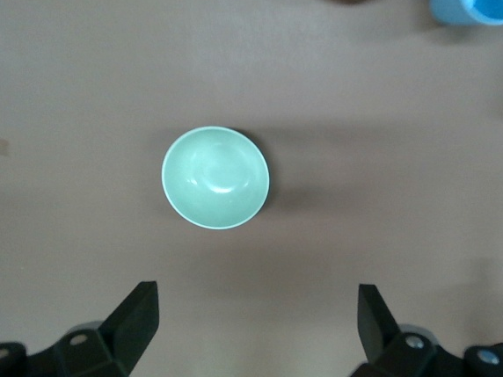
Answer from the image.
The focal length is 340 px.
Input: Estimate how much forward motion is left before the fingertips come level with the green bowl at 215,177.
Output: approximately 0.313m
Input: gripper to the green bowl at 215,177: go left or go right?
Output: left
